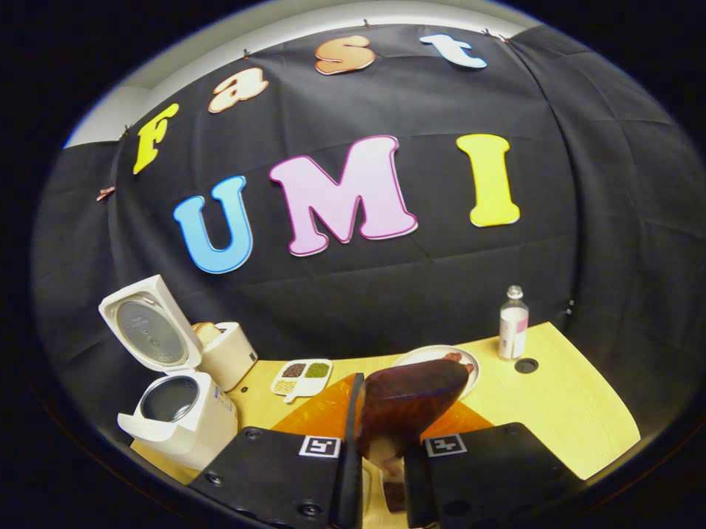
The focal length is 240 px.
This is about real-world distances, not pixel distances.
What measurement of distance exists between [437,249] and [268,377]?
637mm

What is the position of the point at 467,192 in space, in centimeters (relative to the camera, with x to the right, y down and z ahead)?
(30.0, -22.1, 55.2)

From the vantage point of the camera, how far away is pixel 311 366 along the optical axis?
0.592 m

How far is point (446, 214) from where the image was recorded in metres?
0.573

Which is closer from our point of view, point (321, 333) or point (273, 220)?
point (273, 220)

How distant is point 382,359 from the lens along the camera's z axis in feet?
1.879

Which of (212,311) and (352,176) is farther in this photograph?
(212,311)

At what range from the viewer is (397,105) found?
51.3 cm

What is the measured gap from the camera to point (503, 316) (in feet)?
1.310

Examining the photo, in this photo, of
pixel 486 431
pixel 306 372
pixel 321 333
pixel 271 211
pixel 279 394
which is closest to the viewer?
pixel 486 431

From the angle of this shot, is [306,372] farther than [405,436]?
Yes

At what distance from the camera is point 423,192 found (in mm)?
567

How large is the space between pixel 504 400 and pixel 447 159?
65.4 centimetres

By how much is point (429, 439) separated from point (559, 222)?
80.8cm

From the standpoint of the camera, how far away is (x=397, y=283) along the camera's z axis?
0.636 metres

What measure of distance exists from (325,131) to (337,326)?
2.109 feet

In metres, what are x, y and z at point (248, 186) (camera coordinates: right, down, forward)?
(-0.311, -0.257, 0.616)

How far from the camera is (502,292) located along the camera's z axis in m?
0.603

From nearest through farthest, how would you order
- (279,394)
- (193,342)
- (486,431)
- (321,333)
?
(486,431) → (193,342) → (279,394) → (321,333)

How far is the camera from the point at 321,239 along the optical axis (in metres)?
0.636

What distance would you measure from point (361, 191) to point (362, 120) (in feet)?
0.787

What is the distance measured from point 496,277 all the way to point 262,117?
0.898m

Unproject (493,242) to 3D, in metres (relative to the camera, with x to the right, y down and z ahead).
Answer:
(0.388, -0.074, 0.574)
